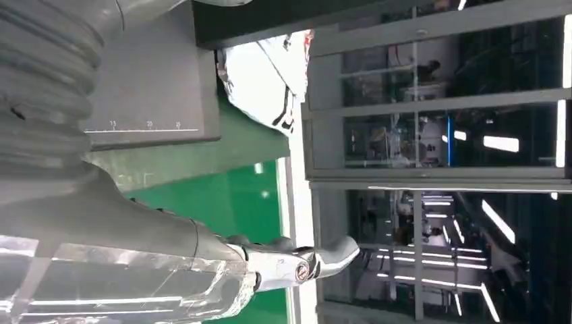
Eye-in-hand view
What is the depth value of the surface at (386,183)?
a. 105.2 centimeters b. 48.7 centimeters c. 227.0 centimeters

c.

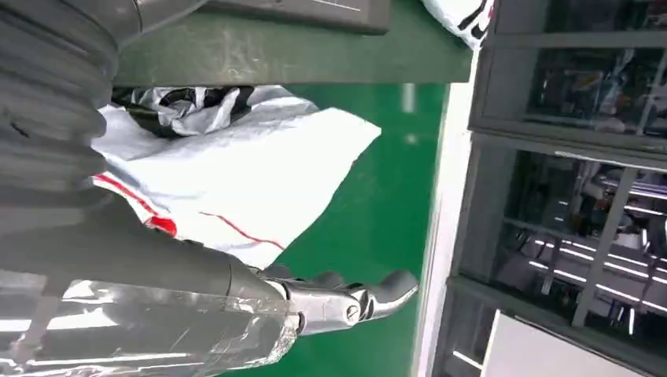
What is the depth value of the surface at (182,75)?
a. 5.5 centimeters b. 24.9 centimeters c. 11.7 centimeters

b.

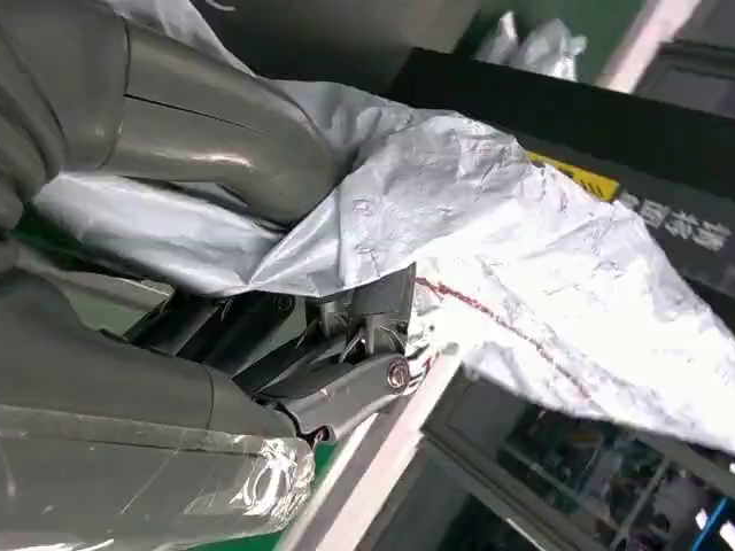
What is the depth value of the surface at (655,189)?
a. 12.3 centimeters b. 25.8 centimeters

b.

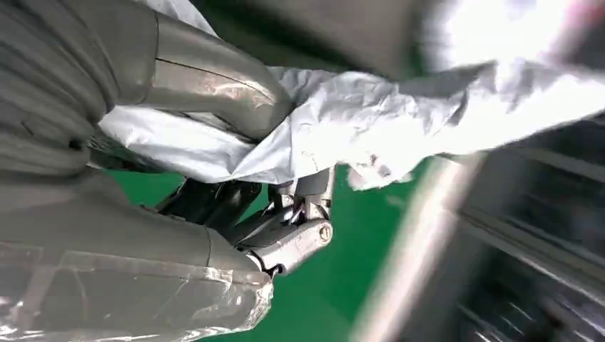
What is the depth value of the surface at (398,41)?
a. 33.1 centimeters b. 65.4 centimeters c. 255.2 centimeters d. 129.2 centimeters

a.

